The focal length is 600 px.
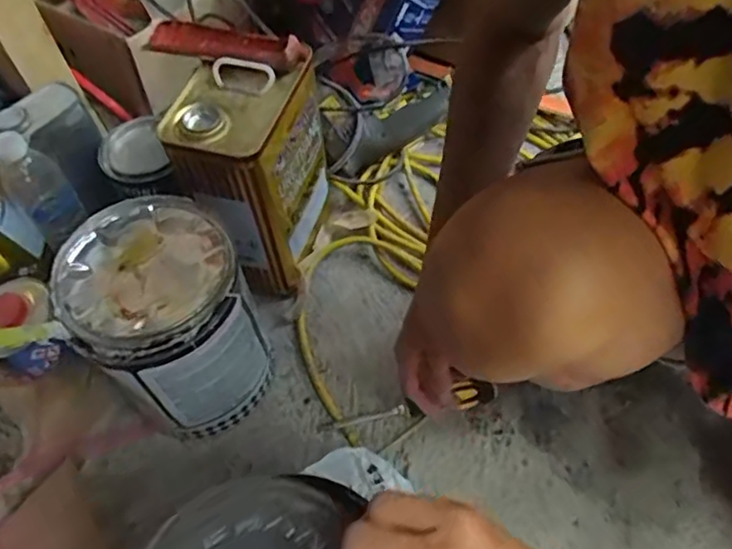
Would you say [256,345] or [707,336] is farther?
[256,345]

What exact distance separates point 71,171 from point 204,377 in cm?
33.2

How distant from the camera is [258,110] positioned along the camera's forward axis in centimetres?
57.4

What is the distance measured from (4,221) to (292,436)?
39.7cm

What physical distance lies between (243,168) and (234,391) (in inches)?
8.85

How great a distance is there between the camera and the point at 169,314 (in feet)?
1.634

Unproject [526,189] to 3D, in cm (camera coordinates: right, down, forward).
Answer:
(8.1, -4.3, 30.2)

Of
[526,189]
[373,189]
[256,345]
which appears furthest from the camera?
[373,189]

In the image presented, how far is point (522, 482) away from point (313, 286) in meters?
0.322

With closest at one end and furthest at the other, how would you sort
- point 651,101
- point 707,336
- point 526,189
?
point 651,101
point 526,189
point 707,336

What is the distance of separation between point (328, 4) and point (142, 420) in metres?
0.620

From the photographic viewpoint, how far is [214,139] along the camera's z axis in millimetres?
558

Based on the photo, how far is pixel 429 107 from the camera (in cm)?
78.6

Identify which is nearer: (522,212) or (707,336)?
(522,212)

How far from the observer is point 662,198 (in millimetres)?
328

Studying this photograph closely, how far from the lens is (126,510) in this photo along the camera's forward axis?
60.5cm

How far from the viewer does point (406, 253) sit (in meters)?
0.755

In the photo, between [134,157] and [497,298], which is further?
[134,157]

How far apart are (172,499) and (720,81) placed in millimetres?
582

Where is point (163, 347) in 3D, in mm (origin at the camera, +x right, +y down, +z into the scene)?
(-166, 60, 493)

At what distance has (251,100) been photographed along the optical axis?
581 millimetres

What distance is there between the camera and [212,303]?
1.640 ft

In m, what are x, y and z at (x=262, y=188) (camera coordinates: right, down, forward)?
(-0.100, -0.084, 0.585)
